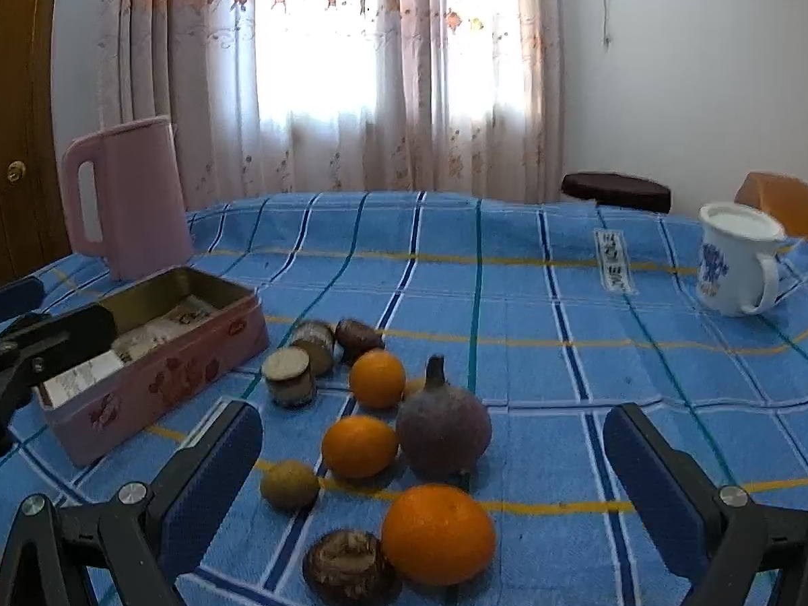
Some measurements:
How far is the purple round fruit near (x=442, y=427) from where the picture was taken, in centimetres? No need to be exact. roughly 19 centimetres
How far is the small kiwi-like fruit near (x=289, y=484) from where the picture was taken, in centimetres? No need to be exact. roughly 17 centimetres
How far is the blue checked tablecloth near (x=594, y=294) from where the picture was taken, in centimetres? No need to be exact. roughly 40 centimetres
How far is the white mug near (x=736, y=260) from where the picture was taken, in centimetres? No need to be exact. roughly 32 centimetres
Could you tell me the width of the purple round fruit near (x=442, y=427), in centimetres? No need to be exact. roughly 5 centimetres
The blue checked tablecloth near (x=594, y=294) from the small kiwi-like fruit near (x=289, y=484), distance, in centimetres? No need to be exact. roughly 34 centimetres
